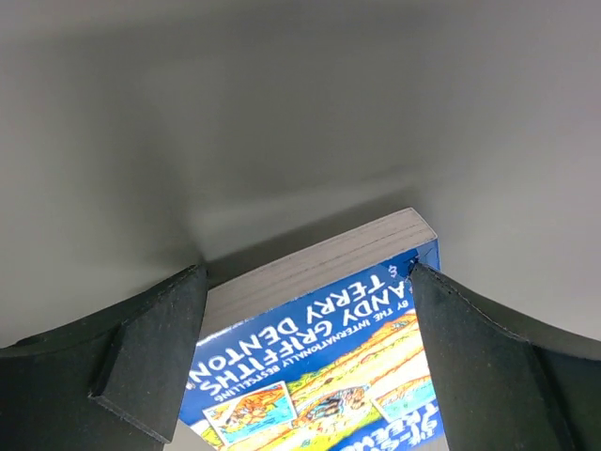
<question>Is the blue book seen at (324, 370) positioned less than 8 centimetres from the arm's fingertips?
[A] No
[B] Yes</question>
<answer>[B]</answer>
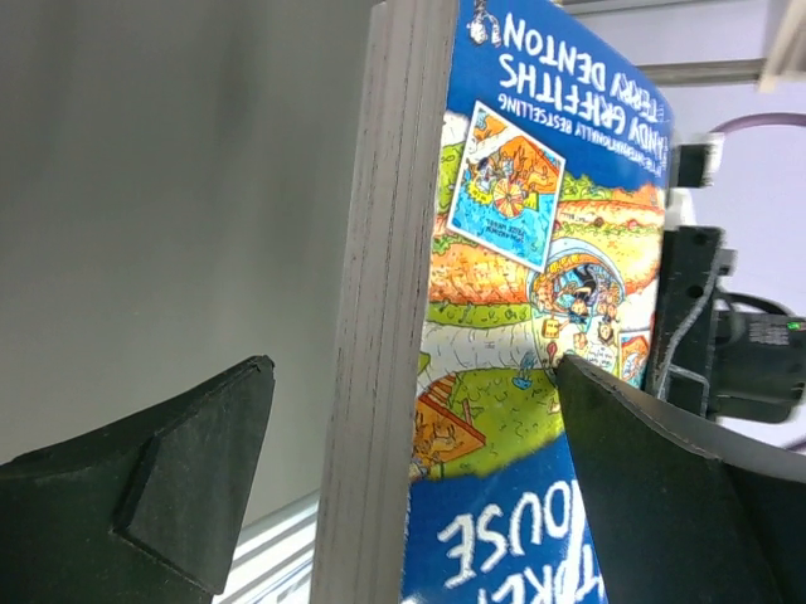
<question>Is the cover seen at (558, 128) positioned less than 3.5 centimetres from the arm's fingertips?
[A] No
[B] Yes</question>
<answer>[A]</answer>
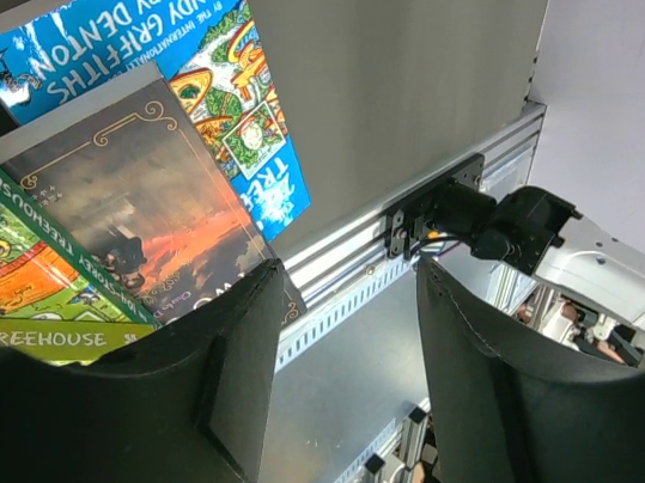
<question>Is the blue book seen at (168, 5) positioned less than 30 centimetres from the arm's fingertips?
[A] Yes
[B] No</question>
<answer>[A]</answer>
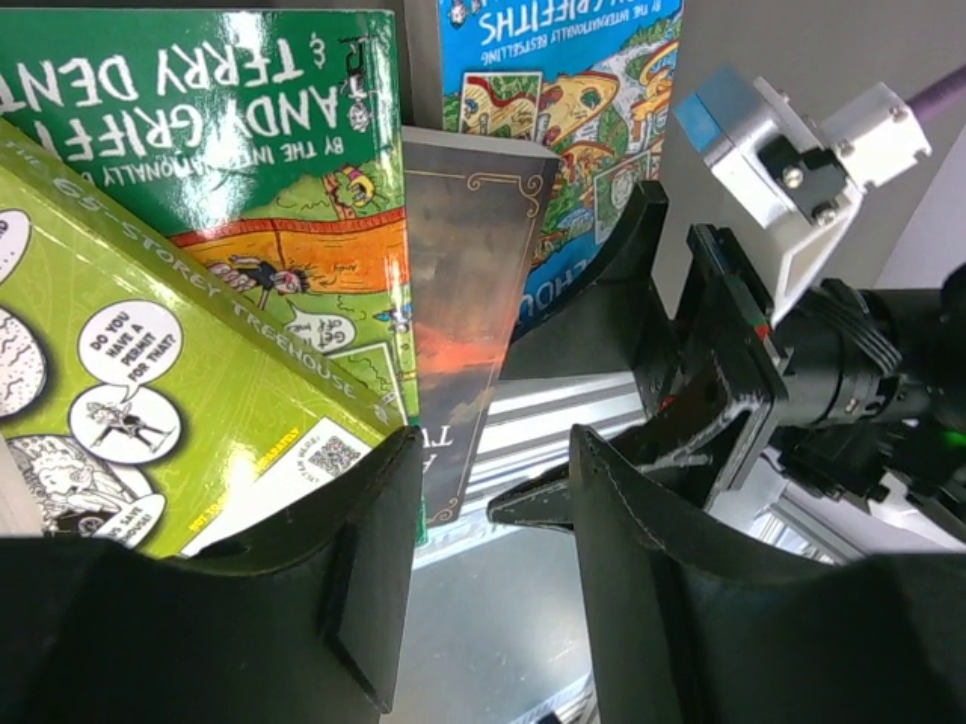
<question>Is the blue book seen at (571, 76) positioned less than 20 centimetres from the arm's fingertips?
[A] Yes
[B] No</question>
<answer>[A]</answer>
